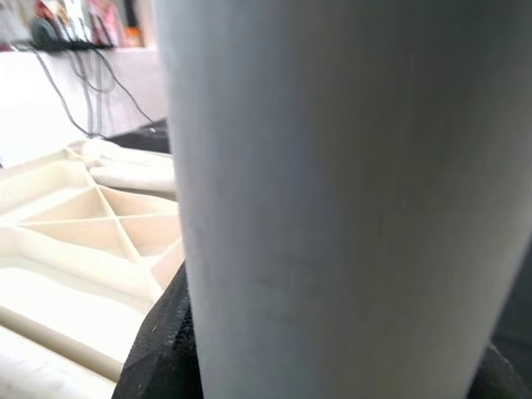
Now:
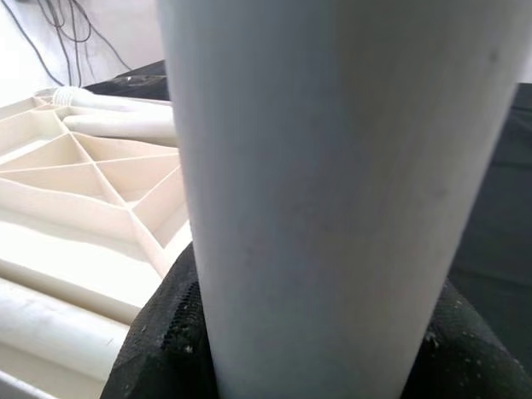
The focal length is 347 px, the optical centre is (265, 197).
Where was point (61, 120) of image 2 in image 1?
[89, 172]
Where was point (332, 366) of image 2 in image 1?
out of view
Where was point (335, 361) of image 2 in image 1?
out of view
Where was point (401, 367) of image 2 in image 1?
out of view
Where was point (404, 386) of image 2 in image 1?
out of view
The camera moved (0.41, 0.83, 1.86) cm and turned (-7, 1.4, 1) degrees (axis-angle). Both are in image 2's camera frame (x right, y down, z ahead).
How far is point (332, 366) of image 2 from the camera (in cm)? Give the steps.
Match in image 1: out of view, so can't triangulate
Depth ≈ 5.3 cm
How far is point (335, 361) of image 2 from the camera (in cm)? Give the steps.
Match in image 1: out of view, so can't triangulate
Depth ≈ 5.3 cm
